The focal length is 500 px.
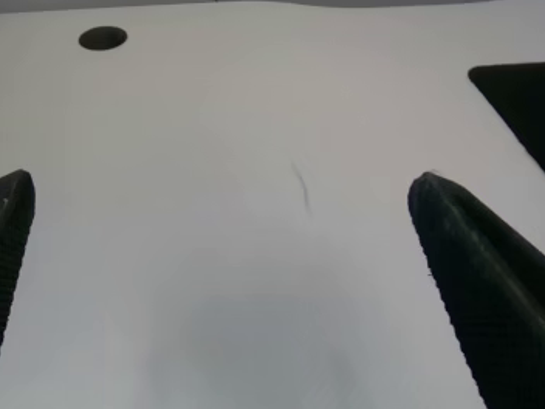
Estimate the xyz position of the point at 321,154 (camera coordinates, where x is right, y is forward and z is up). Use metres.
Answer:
(0.041, 0.461, 0.045)

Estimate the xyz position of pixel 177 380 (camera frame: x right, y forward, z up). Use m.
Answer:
(-0.058, 0.299, -0.107)

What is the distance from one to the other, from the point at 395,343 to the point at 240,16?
0.459m

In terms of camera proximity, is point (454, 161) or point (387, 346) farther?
point (454, 161)

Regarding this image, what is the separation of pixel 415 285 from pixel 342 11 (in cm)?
42.1

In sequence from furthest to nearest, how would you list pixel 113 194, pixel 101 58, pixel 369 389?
pixel 101 58, pixel 113 194, pixel 369 389

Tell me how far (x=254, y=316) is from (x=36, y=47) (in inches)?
16.98

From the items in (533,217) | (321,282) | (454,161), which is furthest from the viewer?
(454,161)

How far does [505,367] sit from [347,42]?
1.842 ft

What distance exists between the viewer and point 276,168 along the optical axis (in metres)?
0.442

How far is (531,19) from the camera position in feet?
2.208

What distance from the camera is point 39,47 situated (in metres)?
0.553

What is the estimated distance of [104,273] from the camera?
0.345 meters

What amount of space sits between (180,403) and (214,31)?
1.488 feet

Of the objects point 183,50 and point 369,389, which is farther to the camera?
point 183,50

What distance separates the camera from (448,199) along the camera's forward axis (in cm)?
11.0

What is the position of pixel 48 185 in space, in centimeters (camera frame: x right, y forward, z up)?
(-19.0, 40.0, 1.7)

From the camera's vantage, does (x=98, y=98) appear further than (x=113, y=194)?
Yes

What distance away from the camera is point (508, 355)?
0.090 m

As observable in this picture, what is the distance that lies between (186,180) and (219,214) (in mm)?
47

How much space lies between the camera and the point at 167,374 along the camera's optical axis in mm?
301

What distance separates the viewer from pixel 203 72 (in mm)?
540

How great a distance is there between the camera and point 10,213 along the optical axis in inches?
3.74
